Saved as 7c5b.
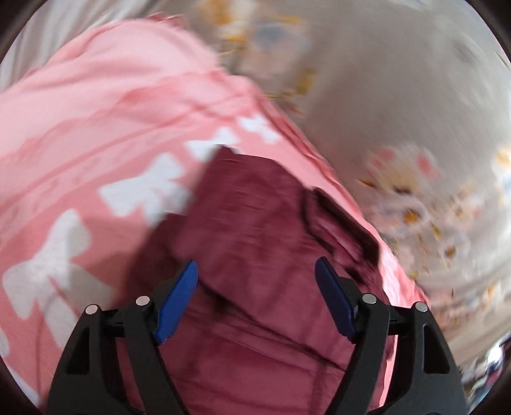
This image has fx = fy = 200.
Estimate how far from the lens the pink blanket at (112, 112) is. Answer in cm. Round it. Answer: Around 20 centimeters.
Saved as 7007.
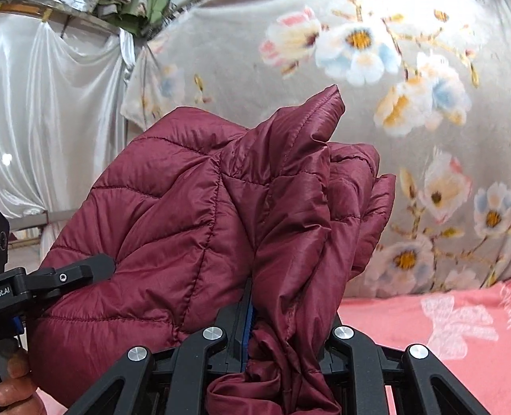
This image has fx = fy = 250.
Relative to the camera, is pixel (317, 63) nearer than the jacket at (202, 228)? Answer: No.
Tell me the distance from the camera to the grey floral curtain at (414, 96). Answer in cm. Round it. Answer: Around 47 centimeters.
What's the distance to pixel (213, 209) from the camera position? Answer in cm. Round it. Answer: Around 15 centimeters.
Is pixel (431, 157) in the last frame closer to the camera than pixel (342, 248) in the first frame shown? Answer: No.
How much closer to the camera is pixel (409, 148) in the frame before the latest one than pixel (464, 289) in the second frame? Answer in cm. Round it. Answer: 19 centimeters.
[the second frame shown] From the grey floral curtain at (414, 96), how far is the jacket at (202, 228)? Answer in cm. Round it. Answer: Around 61 centimeters.
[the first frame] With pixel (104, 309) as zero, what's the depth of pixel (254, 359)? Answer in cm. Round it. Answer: Around 4 centimeters.
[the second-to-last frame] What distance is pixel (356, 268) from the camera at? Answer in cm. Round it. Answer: Around 34 centimeters.
